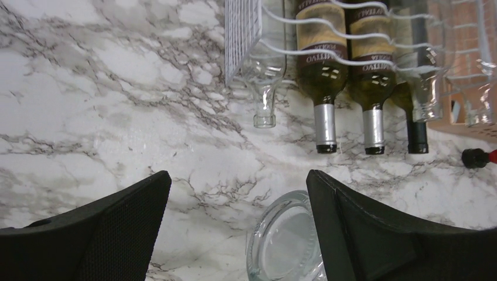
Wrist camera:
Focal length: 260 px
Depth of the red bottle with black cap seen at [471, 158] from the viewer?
Approximately 497 mm.

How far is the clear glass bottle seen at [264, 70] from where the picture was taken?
Approximately 341 mm.

